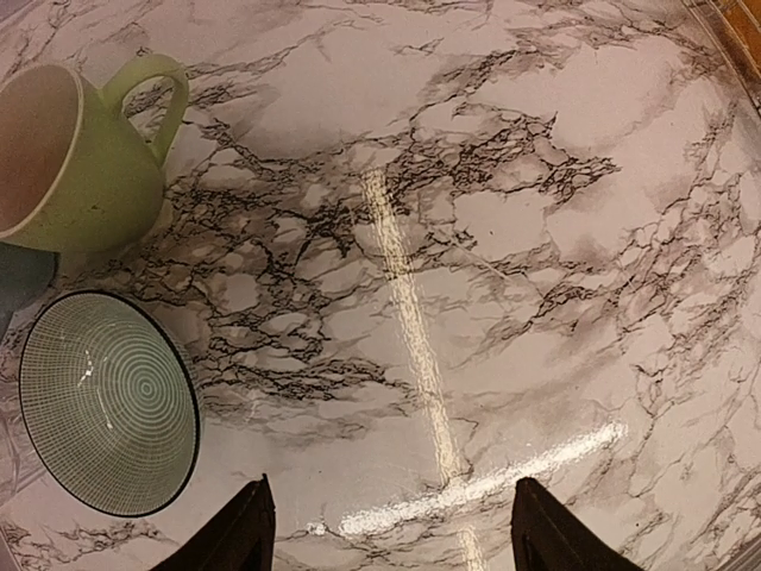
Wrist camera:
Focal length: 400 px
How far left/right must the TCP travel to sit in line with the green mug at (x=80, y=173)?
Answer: Left 0.12m.
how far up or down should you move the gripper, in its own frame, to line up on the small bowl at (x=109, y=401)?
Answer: Down 0.05m.
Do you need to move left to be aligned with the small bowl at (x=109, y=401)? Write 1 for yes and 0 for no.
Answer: 1
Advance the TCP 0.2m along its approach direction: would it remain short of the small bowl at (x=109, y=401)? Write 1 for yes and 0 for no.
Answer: 0
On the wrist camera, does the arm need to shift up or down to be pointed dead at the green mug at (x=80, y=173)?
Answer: Up.
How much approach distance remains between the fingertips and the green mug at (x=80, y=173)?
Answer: 0.07m.
